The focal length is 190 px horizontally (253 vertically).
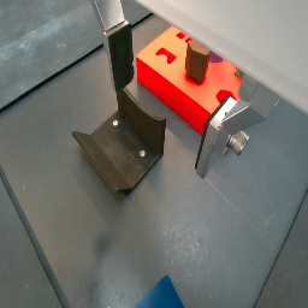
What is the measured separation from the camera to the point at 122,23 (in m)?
0.143

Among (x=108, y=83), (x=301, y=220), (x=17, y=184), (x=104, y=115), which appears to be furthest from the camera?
(x=108, y=83)

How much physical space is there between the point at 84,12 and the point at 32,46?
14.0cm

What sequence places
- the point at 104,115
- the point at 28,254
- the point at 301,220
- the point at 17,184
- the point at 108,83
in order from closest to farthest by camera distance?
the point at 28,254
the point at 301,220
the point at 17,184
the point at 104,115
the point at 108,83

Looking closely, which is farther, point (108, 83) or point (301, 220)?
point (108, 83)

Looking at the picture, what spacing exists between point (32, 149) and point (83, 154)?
0.326 ft

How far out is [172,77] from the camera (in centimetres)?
36.1

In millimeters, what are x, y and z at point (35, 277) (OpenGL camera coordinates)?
(-149, -120, -240)

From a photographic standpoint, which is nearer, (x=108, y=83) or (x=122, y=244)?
(x=122, y=244)

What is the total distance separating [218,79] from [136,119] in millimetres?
167

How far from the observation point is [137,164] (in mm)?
328

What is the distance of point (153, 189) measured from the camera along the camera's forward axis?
1.036ft

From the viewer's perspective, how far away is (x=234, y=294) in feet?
0.820

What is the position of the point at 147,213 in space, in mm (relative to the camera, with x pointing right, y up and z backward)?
(-5, -71, -298)

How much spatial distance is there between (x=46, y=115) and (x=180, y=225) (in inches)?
12.36

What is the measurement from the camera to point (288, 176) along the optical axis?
327mm

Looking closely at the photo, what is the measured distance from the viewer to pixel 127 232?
0.934 ft

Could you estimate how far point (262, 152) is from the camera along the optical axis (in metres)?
0.348

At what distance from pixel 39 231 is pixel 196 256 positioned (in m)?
0.239

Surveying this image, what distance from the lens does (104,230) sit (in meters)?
0.286

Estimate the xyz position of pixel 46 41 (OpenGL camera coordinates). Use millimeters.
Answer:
(-237, 192, -422)

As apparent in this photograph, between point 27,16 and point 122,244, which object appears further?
point 27,16

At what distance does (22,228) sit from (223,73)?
15.66 inches
